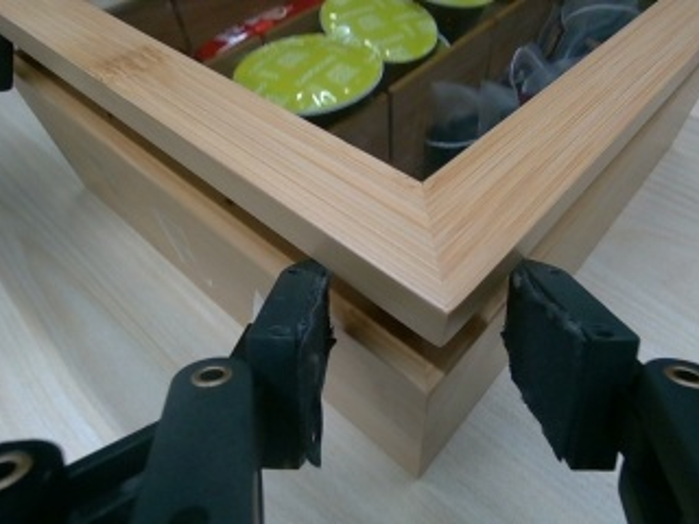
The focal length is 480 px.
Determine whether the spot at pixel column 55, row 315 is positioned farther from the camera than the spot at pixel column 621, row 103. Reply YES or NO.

YES.

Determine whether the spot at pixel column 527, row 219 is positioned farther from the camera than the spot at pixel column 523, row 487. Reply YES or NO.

NO.

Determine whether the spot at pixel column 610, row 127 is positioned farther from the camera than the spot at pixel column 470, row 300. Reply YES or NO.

YES.

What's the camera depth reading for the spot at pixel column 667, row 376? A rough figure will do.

0.06 metres.

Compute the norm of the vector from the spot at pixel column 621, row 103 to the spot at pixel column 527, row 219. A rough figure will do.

0.06 metres.

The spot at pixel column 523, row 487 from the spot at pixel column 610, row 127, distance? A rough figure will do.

0.12 metres.

